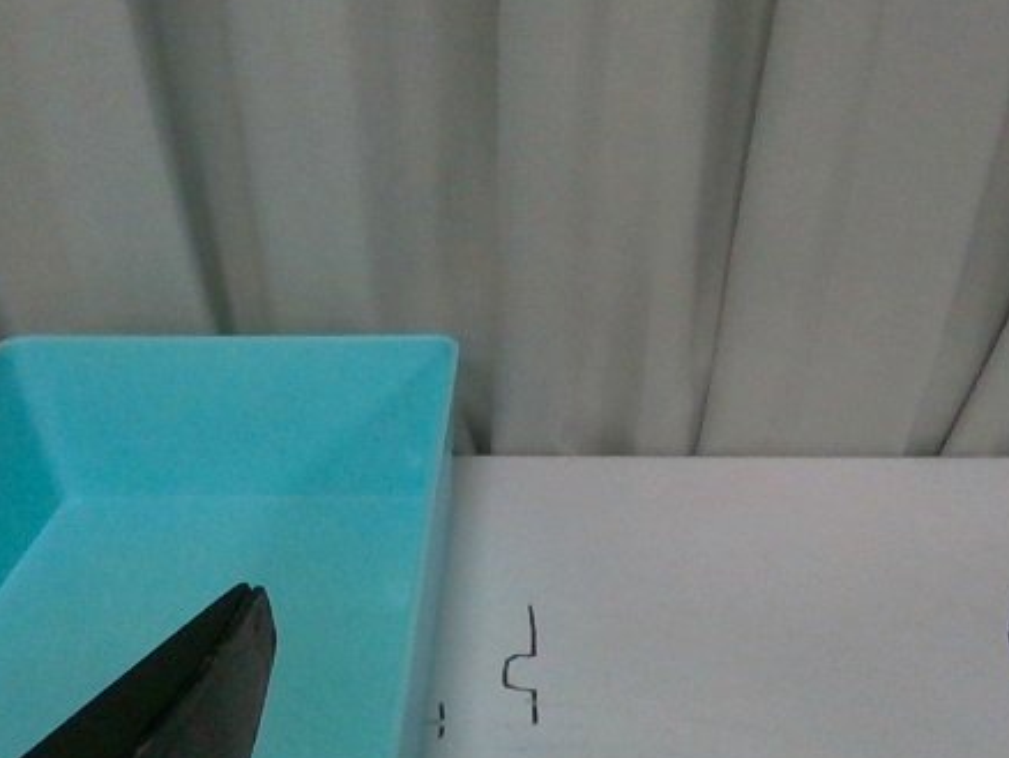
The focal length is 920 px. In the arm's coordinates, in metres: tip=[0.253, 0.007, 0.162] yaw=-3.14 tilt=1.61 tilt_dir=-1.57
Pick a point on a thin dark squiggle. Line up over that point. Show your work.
Thin dark squiggle: pixel (528, 604)
Going straight down, the gripper lands: below the picture
Error right in the picture ≈ -0.012 m
Error up in the picture ≈ 0.276 m
Picture right, in the arm's axes = (cos(yaw), sin(yaw)) = (cos(-3.14), sin(-3.14)) = (-1.000, -0.002)
Picture up, in the arm's axes = (-sin(yaw), cos(yaw)) = (0.002, -1.000)
Move = error right × picture right + error up × picture up = -0.012 × (-1.000, -0.002) + 0.276 × (0.002, -1.000) = (0.013, -0.276) m
Goal = tip + move = (0.253, 0.007) + (0.013, -0.276) = (0.266, -0.269) m
Length of the move = √(0.013² + (-0.276)²) = 0.276 m
Lined up before the move (within 0.02 m)? 0.276 ≥ 0.02, so no
